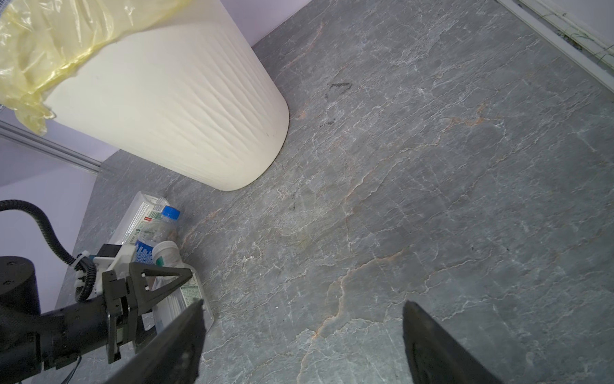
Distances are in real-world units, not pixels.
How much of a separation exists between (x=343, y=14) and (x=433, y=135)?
1.086 feet

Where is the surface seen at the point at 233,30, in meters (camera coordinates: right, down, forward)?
(-0.098, -0.201, 0.296)

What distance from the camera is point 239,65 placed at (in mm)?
300

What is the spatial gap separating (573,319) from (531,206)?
8.9 cm

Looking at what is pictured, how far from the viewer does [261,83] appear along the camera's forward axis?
0.344 metres

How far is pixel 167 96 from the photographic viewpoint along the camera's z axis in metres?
0.243

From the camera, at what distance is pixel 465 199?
0.250 meters

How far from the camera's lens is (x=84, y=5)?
17.0 cm

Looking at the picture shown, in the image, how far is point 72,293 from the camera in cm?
59.1

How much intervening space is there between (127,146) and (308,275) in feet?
0.910

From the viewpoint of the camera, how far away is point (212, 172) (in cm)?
35.6

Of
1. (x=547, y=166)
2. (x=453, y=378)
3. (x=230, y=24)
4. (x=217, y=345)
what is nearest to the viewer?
(x=453, y=378)

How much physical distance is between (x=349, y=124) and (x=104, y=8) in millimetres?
293

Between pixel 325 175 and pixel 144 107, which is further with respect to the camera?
pixel 325 175

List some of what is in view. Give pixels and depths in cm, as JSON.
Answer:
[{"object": "white cap", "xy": [165, 246], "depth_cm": 39.2}, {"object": "cream ribbed bin", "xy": [184, 110], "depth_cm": 26.4}]

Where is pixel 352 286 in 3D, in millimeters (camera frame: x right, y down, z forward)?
(54, 103, 274)

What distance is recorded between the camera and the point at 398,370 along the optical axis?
229mm

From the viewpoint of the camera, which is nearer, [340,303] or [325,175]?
[340,303]
